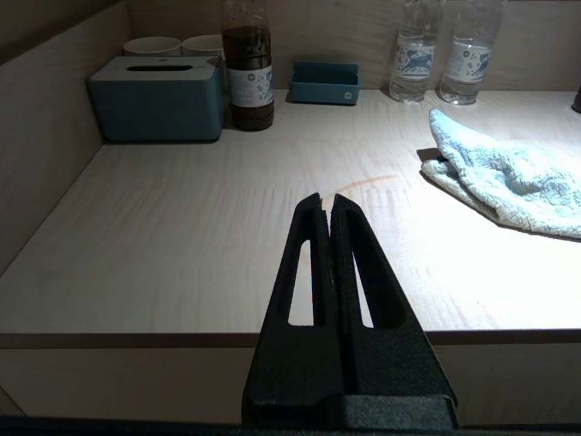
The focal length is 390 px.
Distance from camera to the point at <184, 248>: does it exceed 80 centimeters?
no
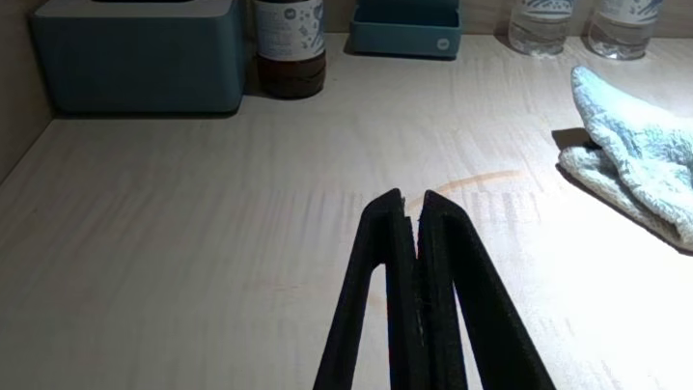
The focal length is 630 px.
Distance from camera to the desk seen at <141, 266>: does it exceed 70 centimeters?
no
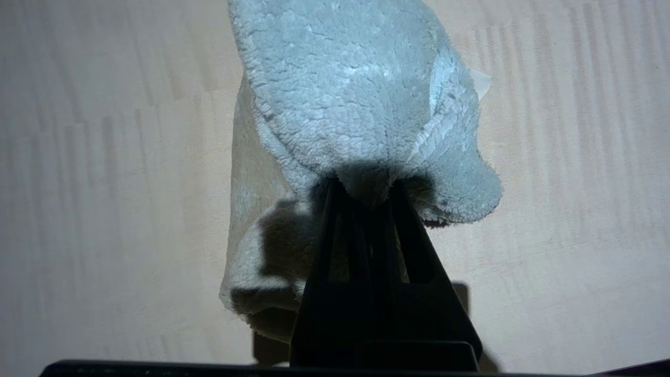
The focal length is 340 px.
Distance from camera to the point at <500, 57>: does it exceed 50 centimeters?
no
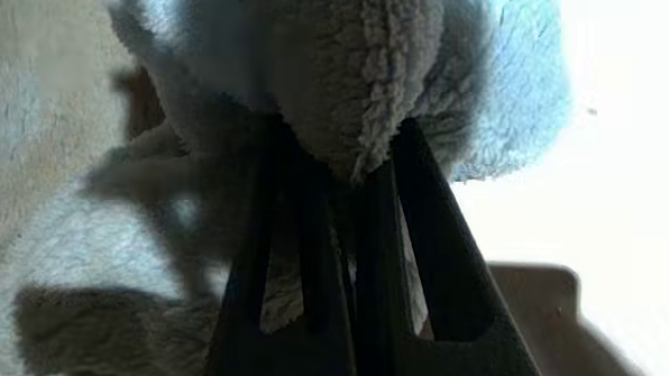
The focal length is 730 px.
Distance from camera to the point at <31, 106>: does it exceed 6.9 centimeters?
yes
